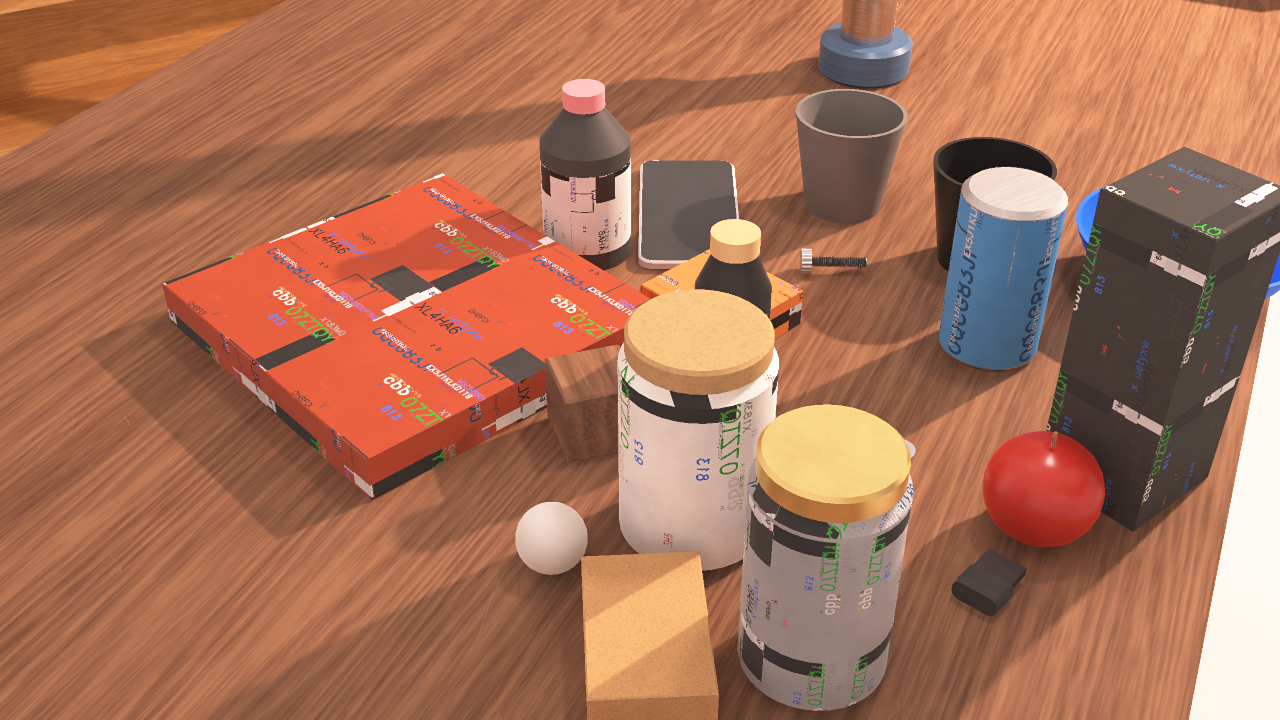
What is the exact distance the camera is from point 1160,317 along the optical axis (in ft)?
2.37

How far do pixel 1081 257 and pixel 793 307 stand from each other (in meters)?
0.25

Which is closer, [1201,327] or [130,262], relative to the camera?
[1201,327]

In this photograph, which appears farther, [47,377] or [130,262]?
[130,262]

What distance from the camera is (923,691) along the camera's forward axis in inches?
27.47

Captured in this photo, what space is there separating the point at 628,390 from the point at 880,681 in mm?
195

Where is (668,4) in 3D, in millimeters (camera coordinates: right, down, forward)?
(30, -372, 1441)

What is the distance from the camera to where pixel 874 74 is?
126.3 cm

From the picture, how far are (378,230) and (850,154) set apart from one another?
0.35 m

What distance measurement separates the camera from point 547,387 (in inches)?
33.81

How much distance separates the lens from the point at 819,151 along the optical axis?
1.04m

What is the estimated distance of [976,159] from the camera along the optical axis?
1.02 m

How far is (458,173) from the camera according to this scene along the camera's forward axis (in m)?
1.14

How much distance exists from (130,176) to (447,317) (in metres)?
0.39

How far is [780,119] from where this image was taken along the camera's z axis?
122.3 cm

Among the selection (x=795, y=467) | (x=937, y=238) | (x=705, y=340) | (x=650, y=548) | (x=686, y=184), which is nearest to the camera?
(x=795, y=467)

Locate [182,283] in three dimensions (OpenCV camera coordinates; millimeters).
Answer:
(-314, -52, 945)
